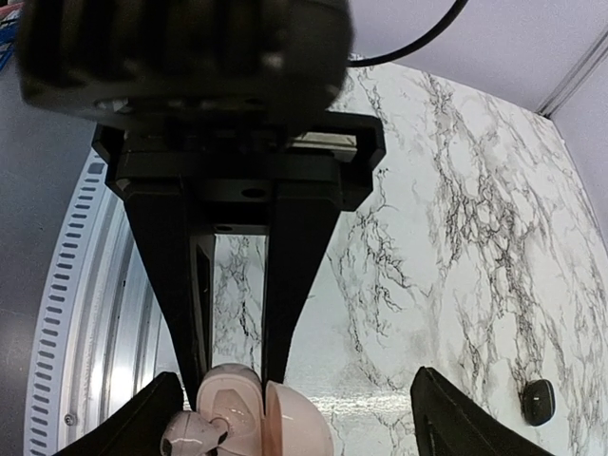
Can you tell me which is farther away, point (237, 394) or point (50, 142)?
Looks like point (50, 142).
how far between point (149, 423) and point (237, 394)
Estimated: 2.8 centimeters.
Point (203, 382) is how far from the camera?
Close to 8.8 centimeters.
which one closer to camera, point (135, 146) or point (45, 301)?
Going with point (135, 146).
Order point (548, 124) and point (149, 423) by distance to the camera: which is closest?
Point (149, 423) is closest.
What is the direct line distance between point (203, 382) and point (135, 146)?
It's about 7.4 centimeters.
